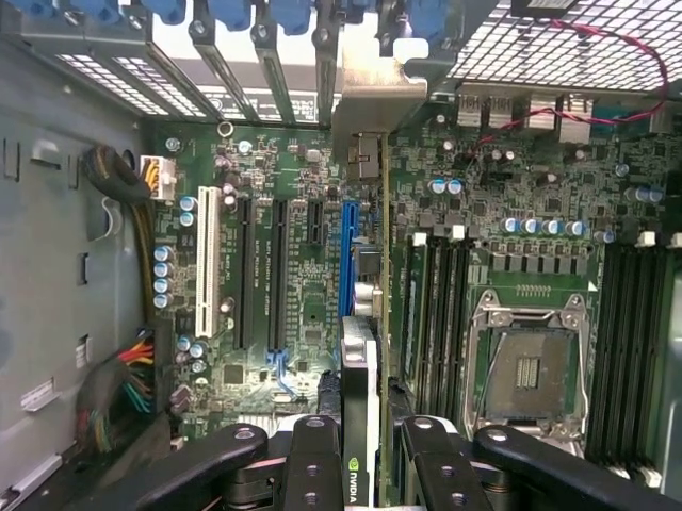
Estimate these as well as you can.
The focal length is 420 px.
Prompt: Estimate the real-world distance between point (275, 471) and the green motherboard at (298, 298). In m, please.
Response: ~0.162 metres

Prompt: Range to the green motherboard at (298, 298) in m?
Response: ~0.254 metres

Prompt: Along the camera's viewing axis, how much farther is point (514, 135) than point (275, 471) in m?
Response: ~0.150 metres

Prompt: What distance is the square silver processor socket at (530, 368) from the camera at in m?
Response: ~0.261 metres

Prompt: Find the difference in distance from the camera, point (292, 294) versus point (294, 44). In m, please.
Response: ~0.114 metres

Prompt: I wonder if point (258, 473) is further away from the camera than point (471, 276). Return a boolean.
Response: False

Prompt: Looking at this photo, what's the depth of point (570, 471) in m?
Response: ~0.084 metres

